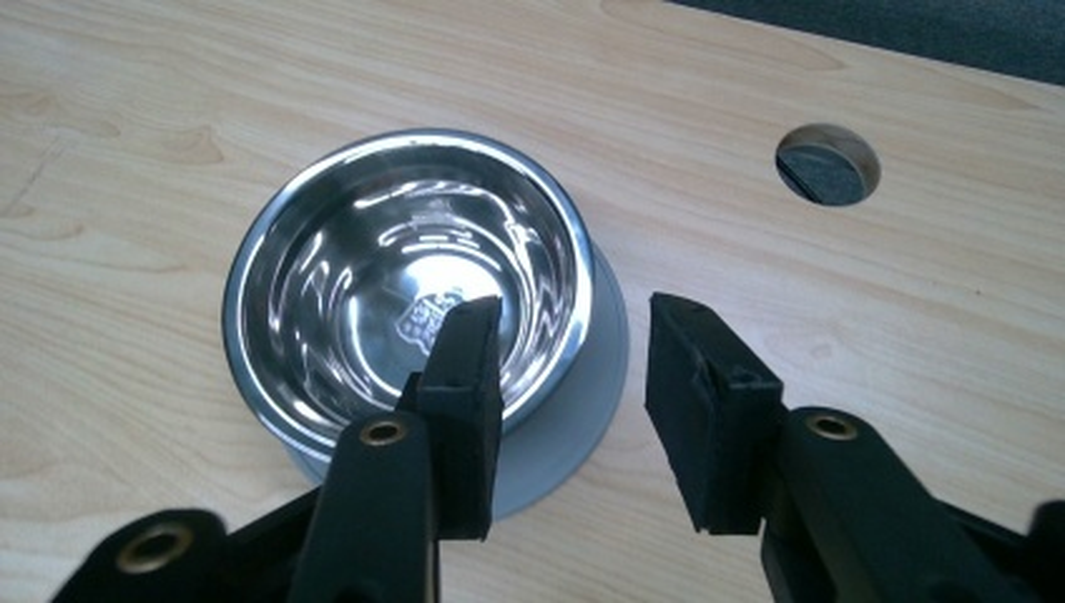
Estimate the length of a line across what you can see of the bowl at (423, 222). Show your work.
Real span ≈ 13.5 cm
Edges: (225, 316), (593, 260)
Span in pixels = √((593 − 225)² + (316 − 260)²) = 372 px
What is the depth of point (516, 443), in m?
0.221
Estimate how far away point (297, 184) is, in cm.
21.7
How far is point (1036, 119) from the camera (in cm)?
27.1
